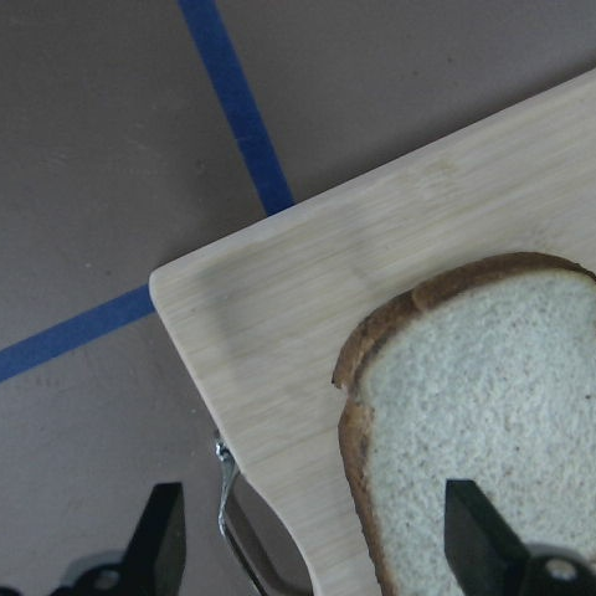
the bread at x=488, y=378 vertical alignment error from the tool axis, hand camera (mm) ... 28 up
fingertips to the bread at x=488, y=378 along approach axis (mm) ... 34
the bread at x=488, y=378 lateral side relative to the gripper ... right
